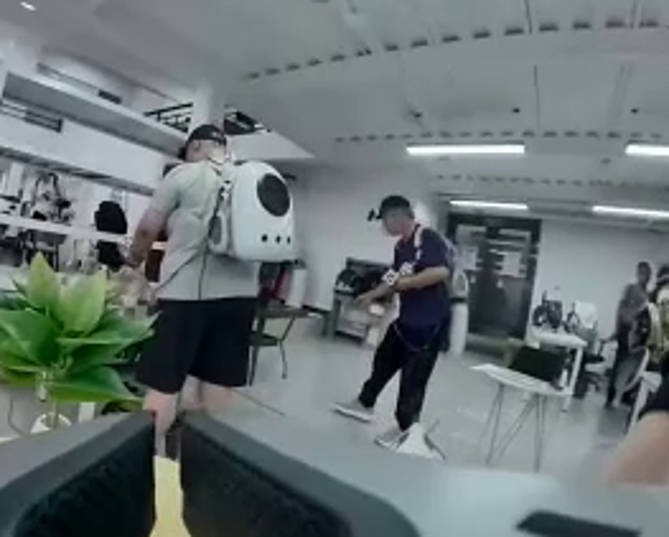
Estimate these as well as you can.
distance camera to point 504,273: 21.9 ft
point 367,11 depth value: 8.4 ft
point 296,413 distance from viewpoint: 9.4 ft
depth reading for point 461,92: 12.1 ft
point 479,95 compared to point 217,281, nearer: point 217,281
